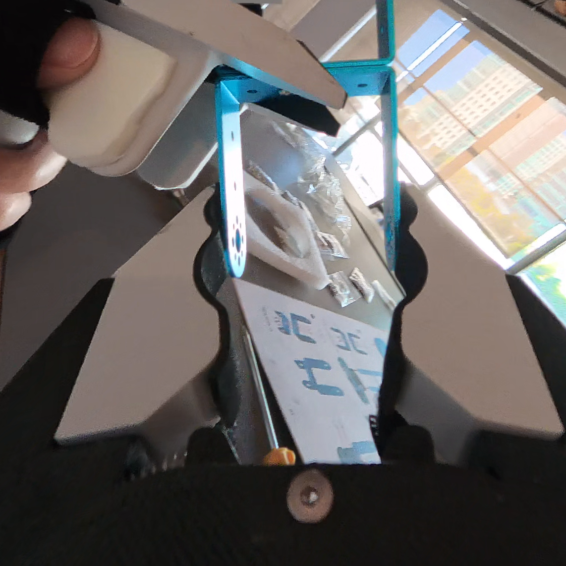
### How far off is the white tray at 293,238 from whoever took this picture?
A) 13.2cm
B) 44.2cm
C) 29.6cm
D) 19.8cm
B) 44.2cm

### How far from the camera would you say the desk at 57,257 is?
A) 20.0cm
B) 41.3cm
A) 20.0cm

### how far away is the surface at 5,13 from the camera in this shot
A) 14.2cm
B) 9.3cm
B) 9.3cm

### Quick one: the surface at 348,258 nearer the lens than the printed sheet at 319,360?
A) Yes
B) No
B) No

